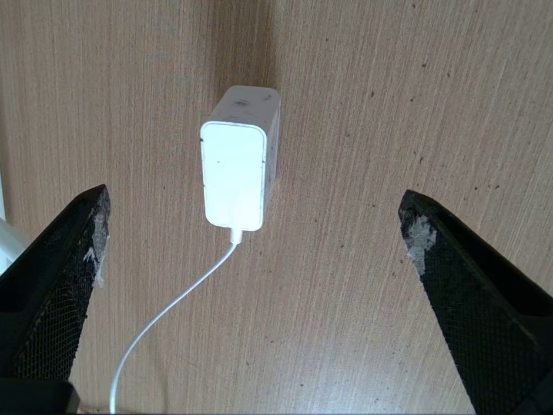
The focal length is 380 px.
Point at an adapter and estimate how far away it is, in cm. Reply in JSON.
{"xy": [239, 131], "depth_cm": 16.0}
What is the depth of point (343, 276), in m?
0.23
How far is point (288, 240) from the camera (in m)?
0.23
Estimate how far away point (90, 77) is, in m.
0.23
